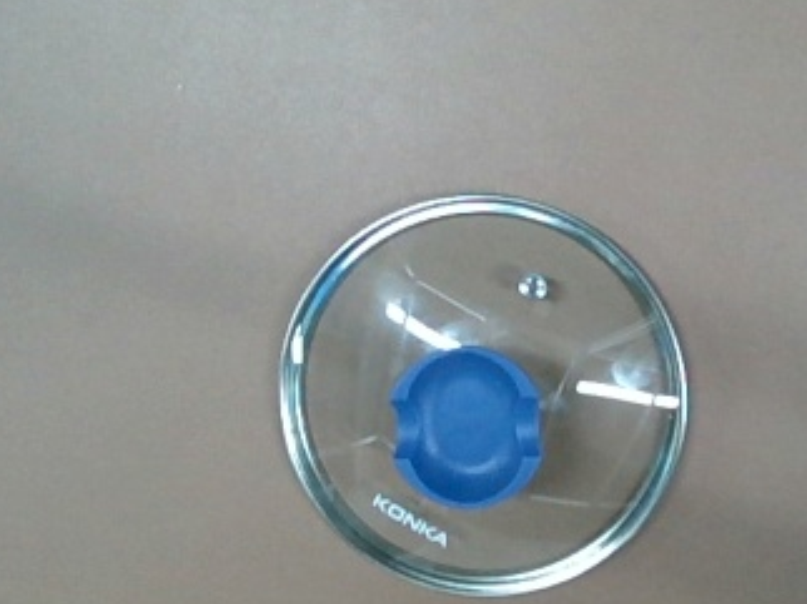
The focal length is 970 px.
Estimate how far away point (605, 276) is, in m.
0.404
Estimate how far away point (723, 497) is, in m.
0.415
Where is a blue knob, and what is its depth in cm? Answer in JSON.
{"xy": [464, 402], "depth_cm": 36.1}
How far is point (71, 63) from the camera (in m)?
0.403
